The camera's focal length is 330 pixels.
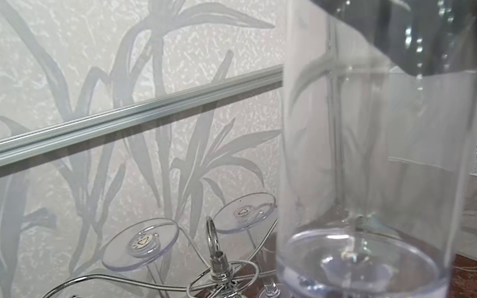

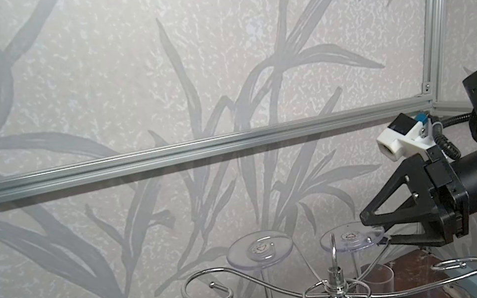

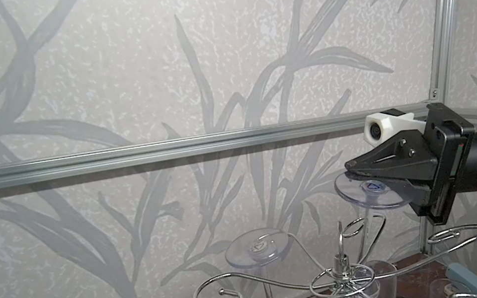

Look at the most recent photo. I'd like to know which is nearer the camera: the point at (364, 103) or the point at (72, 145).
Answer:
the point at (72, 145)
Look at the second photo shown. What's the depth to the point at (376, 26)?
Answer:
around 78.6 cm
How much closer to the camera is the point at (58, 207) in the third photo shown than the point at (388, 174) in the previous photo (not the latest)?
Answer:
26.1 cm
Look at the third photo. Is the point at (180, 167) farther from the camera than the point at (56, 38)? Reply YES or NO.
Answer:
YES
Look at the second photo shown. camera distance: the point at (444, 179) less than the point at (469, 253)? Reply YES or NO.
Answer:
YES
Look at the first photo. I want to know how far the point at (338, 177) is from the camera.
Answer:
around 7.4 cm
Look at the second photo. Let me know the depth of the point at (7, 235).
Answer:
around 56.5 cm
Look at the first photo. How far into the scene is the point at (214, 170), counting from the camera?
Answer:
around 77.5 cm
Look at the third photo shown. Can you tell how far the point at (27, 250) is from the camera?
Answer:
around 58.9 cm
